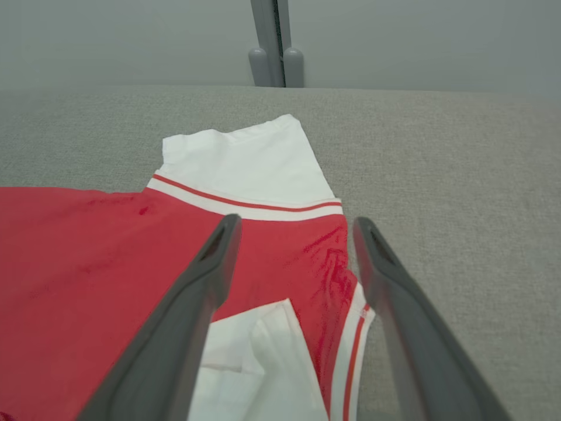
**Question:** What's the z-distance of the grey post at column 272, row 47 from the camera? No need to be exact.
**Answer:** Roughly 56cm

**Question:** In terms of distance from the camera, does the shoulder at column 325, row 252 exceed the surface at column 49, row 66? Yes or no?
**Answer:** No

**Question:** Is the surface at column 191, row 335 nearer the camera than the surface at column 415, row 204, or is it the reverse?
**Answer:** The surface at column 191, row 335

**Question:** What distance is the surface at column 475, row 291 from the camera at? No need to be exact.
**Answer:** Roughly 19cm

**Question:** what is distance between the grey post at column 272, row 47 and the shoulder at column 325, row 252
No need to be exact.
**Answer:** Roughly 50cm

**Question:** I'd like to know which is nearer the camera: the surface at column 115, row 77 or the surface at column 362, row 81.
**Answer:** The surface at column 362, row 81

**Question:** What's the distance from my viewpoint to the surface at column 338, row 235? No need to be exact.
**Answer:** Roughly 22cm

